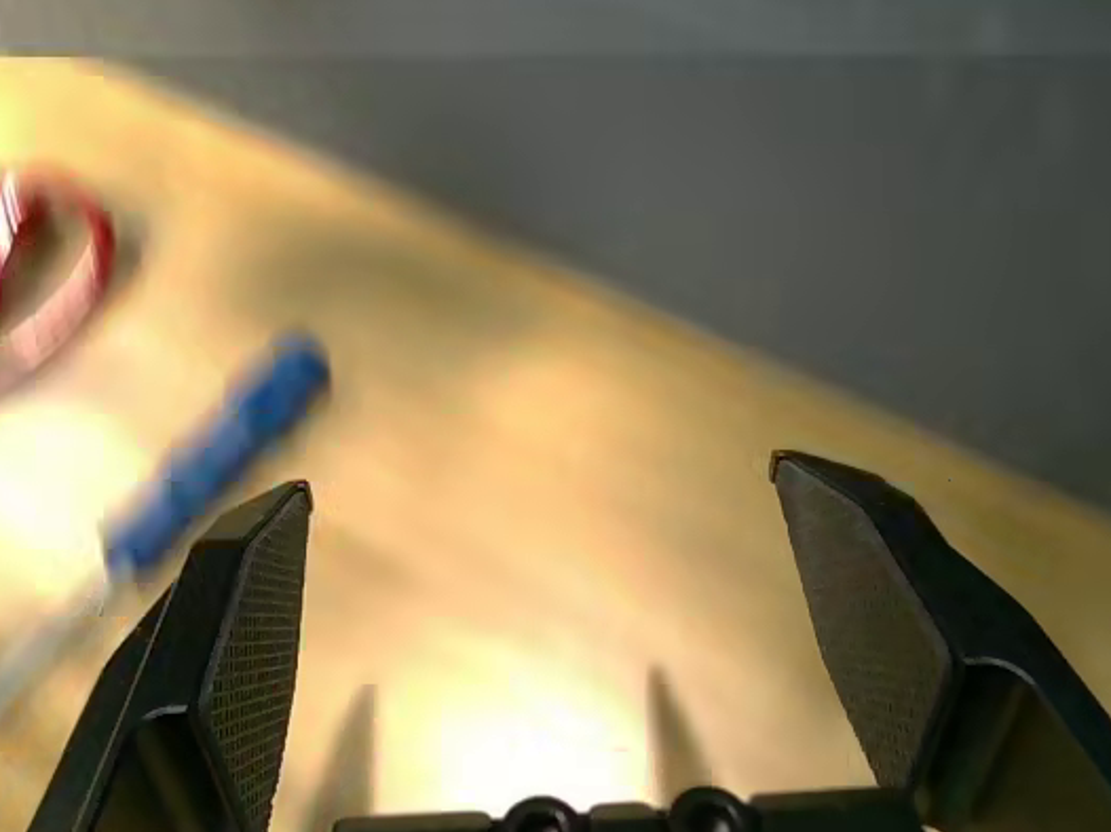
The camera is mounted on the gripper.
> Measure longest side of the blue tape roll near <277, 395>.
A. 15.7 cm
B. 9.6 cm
B
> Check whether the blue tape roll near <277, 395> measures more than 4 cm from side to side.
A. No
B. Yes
A
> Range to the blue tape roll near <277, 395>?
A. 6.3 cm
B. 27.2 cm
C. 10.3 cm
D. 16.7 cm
B
